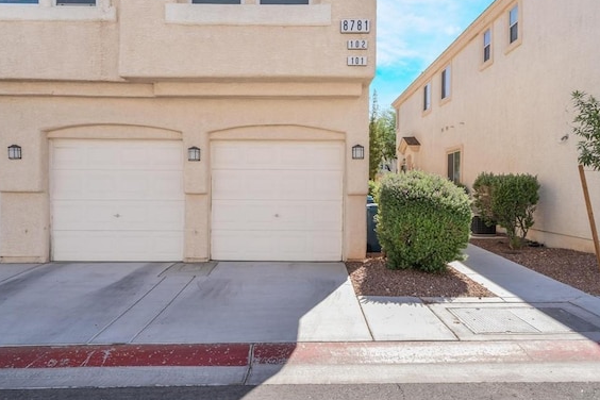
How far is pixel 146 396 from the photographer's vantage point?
337 centimetres

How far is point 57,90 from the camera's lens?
298 inches

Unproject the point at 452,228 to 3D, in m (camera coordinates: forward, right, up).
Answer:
(6.22, 2.60, -0.48)

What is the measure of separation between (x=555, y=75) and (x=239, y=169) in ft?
26.8

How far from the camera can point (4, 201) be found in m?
7.80

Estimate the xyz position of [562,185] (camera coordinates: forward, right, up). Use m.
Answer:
(8.75, 6.37, 0.35)

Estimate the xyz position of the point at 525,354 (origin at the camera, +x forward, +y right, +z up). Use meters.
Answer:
(3.92, 2.42, -1.66)

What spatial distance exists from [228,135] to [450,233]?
4736 millimetres

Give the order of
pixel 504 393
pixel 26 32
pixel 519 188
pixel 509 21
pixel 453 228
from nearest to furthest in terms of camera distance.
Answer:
1. pixel 504 393
2. pixel 453 228
3. pixel 26 32
4. pixel 519 188
5. pixel 509 21

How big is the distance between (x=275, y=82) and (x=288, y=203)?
246 cm

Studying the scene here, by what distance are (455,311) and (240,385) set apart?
313 centimetres

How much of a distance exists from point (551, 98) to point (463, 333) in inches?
306

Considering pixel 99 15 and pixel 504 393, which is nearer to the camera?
pixel 504 393

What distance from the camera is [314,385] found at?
347 cm

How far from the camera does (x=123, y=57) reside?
7042mm

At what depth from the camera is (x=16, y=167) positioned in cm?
767

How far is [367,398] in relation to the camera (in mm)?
3249

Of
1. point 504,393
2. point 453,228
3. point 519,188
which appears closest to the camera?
point 504,393

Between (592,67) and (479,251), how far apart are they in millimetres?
4773

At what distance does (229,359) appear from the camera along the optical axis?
395cm

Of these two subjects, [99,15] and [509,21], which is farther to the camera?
[509,21]

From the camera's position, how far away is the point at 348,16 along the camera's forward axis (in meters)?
6.91

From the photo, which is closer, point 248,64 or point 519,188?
point 248,64
